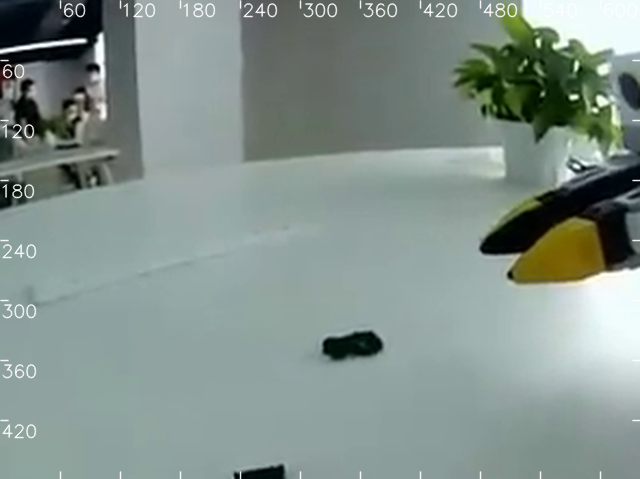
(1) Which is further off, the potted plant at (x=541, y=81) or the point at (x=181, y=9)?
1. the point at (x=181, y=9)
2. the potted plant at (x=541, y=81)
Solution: 1. the point at (x=181, y=9)
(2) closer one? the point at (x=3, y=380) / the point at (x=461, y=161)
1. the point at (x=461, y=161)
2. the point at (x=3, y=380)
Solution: 2. the point at (x=3, y=380)
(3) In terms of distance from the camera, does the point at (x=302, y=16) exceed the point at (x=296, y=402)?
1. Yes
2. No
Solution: 1. Yes
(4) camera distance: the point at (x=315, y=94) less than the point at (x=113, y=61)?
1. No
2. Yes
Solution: 1. No
